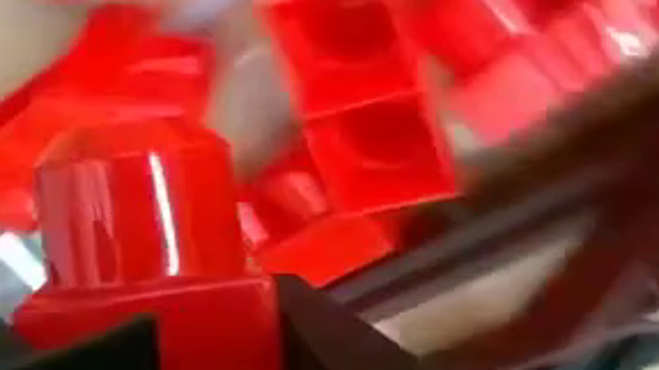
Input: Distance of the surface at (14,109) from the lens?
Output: 0.204 meters.
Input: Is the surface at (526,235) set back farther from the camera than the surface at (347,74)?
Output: Yes.
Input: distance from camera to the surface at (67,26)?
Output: 0.235 meters.
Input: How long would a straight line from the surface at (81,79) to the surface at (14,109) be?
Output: 0.032 meters.
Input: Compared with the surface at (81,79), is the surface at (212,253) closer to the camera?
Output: Yes.
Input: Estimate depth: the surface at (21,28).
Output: 0.238 meters.
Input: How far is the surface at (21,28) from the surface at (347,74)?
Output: 0.123 meters.
